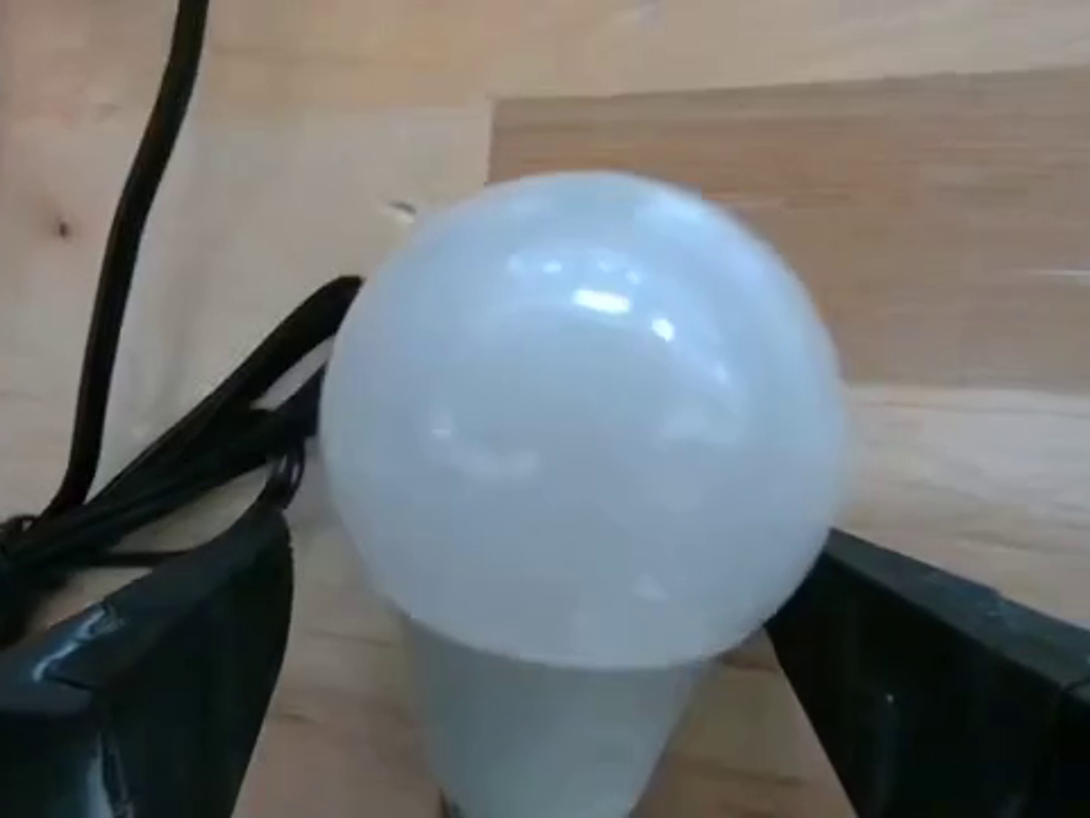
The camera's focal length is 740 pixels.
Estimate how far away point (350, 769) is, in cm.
11.7
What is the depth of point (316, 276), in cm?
12.0
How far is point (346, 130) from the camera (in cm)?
11.9
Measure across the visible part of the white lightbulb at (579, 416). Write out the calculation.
Physical span ≈ 6.5 cm
Edge pixels: (494, 184), (685, 705)
Apparent span = √((685 − 494)² + (705 − 184)²) = 555 px
